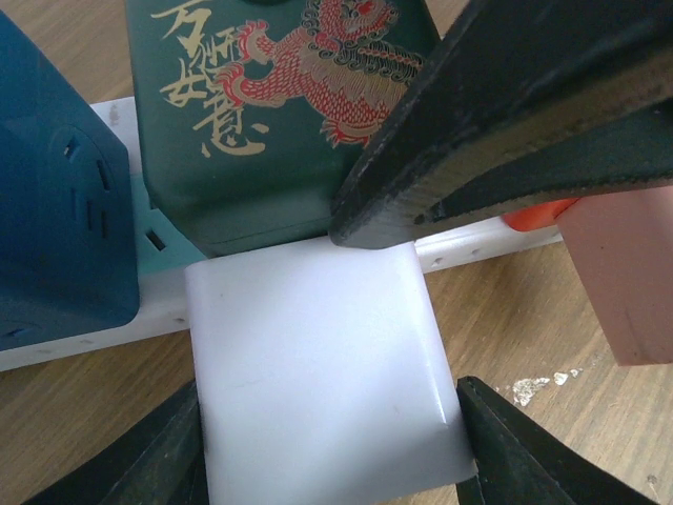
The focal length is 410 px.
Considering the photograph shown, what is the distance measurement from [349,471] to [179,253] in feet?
0.254

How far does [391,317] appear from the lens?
8.3 cm

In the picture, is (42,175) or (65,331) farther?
(65,331)

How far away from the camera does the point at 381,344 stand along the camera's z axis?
82 mm

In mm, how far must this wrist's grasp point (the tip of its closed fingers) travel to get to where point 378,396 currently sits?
19

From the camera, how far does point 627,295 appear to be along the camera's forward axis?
0.321 feet

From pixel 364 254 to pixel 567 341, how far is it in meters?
0.098

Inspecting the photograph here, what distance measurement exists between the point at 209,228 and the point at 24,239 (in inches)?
1.43

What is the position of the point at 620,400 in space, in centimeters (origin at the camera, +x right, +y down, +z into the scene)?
(9.5, 4.8, 13.6)

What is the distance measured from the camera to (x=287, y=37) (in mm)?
71

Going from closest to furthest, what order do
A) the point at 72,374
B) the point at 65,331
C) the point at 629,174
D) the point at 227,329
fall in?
1. the point at 629,174
2. the point at 227,329
3. the point at 65,331
4. the point at 72,374

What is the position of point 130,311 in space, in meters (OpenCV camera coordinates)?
(-0.055, 0.015, 0.111)

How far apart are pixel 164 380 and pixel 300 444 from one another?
3.15 inches

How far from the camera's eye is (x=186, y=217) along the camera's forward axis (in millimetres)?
67

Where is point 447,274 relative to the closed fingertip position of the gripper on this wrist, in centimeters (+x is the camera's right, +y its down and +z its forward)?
(4.0, -2.8, 5.5)

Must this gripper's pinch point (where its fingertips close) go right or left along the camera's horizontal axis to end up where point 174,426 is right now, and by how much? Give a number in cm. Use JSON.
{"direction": "left", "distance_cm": 3.0}

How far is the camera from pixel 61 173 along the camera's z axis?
0.297 feet

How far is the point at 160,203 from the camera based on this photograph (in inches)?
2.60

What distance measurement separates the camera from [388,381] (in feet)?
0.264

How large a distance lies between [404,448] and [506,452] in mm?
18

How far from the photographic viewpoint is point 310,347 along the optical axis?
8.2 centimetres

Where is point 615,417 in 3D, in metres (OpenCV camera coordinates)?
(0.092, 0.053, 0.134)

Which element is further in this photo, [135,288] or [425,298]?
[135,288]

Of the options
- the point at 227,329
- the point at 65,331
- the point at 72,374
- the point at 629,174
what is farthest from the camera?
the point at 72,374

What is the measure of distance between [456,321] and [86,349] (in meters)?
0.127

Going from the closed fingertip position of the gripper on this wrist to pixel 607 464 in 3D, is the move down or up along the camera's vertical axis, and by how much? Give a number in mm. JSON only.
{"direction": "down", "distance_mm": 32}

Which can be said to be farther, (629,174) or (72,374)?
(72,374)
